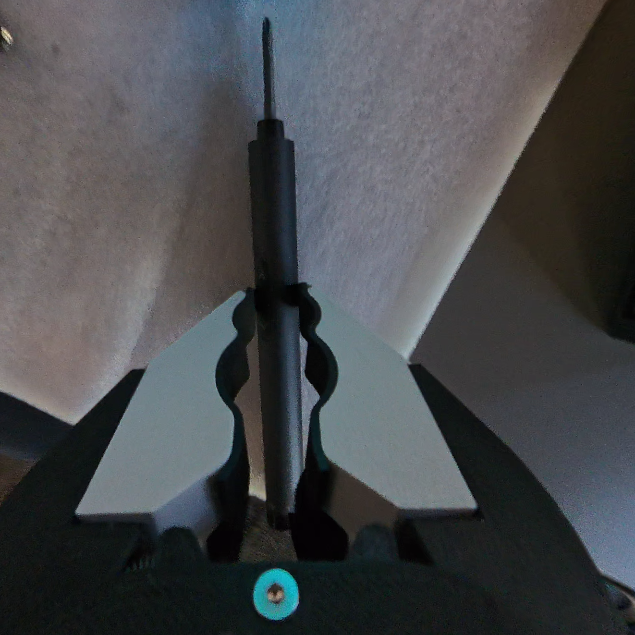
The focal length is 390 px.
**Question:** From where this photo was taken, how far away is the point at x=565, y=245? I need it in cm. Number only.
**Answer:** 16.8

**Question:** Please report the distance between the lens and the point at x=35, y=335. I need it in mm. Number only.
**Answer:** 151

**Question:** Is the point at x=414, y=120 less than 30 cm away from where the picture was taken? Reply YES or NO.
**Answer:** YES

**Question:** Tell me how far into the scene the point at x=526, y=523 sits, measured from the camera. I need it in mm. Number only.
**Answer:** 65

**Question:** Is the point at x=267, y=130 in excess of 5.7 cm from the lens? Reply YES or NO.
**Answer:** YES

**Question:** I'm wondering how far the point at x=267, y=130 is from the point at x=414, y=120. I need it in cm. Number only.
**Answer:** 5.8

